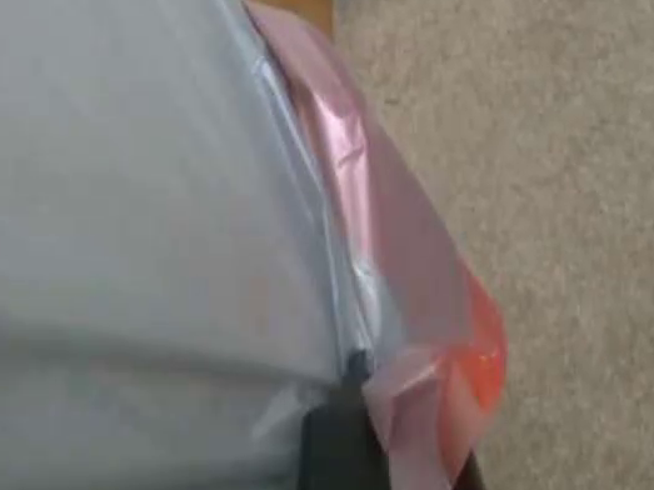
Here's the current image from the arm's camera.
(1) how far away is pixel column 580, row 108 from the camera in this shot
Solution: The depth is 46.6 cm.
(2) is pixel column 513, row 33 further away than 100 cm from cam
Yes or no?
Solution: no
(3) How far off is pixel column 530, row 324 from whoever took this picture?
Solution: Around 39.7 cm.
